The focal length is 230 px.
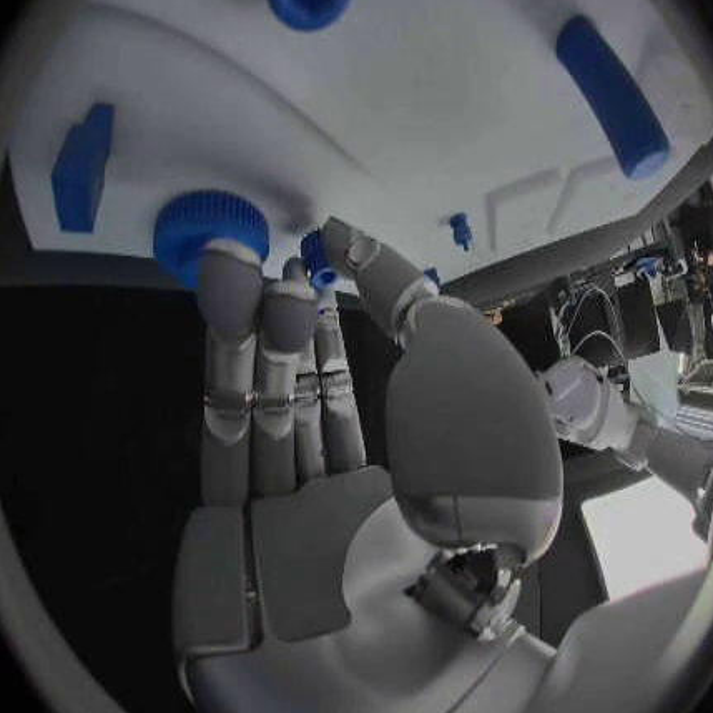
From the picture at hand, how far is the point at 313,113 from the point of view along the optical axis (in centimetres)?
4.9

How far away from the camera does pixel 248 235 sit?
3.57 inches

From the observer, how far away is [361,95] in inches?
1.97

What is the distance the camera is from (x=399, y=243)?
164 millimetres

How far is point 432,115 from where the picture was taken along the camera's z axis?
0.194ft

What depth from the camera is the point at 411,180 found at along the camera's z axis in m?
0.099

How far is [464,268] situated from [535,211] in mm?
129

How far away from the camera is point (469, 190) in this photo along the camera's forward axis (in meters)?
0.110

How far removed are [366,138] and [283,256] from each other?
0.322 ft

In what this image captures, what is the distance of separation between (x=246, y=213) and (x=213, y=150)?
3.0 cm

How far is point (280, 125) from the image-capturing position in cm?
5.9

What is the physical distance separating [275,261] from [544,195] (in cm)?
19.3

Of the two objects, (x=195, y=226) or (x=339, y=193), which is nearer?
(x=195, y=226)

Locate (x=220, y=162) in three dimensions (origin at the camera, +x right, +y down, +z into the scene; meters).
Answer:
(-0.053, -0.059, 0.064)

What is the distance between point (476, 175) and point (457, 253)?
0.368ft

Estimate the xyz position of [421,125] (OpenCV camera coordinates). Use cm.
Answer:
(2.4, -6.8, 6.3)

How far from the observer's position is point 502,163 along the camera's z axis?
8.6 cm

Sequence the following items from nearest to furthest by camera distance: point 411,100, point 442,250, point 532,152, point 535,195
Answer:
1. point 411,100
2. point 532,152
3. point 535,195
4. point 442,250

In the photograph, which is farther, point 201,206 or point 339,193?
point 339,193

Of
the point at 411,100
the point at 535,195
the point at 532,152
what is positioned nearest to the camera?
the point at 411,100

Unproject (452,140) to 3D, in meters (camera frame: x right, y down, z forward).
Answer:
(0.040, -0.073, 0.072)

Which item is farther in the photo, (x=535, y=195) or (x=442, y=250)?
(x=442, y=250)

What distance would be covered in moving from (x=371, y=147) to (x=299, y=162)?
30 millimetres
